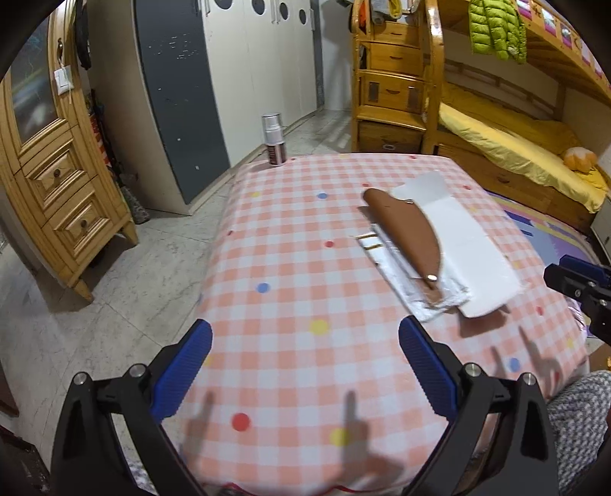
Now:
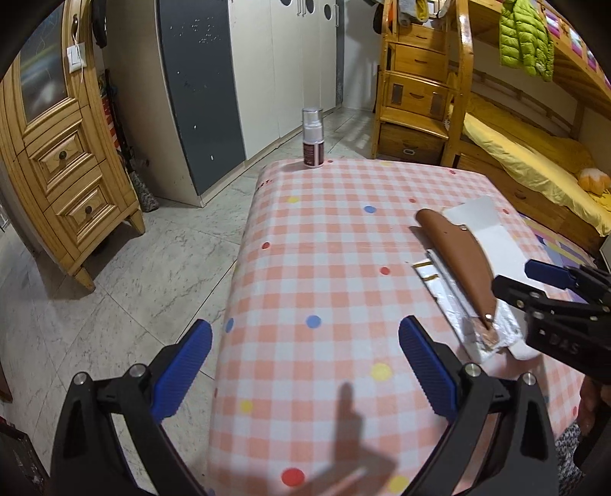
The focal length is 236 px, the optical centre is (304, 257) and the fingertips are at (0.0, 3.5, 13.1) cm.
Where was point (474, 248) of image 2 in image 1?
[419, 219]
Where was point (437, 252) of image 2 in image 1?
[381, 225]
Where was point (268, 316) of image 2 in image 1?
[226, 289]
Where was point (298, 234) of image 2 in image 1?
[257, 221]
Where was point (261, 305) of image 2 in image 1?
[222, 280]
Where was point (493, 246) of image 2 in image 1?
[442, 216]
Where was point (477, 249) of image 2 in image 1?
[422, 219]
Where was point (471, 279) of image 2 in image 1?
[412, 245]
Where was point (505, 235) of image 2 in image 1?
[456, 205]
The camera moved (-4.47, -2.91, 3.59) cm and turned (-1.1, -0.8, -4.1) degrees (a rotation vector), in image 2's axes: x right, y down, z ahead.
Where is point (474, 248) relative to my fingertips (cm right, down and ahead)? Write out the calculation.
Match in image 1: (419, 219)
Lens distortion: too large to triangulate
Depth by eye ~ 19.8 cm
Right of the camera ~ 17.6 cm
Down from the camera ~ -1.0 cm
From the fingertips = (right, down, depth) - fingertips = (17.6, -1.0, 19.8) - (0.0, 3.5, 13.1) = (17.6, -4.5, 6.7) cm
Between the fingers? no
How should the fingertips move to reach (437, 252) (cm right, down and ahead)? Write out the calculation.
Match in image 1: (381, 225)
Lens distortion: too large to triangulate
Depth by eye ~ 21.7 cm
Right of the camera ~ 13.8 cm
Down from the camera ~ -0.5 cm
From the fingertips = (right, down, depth) - fingertips = (13.8, -0.5, 21.7) - (0.0, 3.5, 13.1) = (13.8, -4.0, 8.6) cm
Between the fingers? no
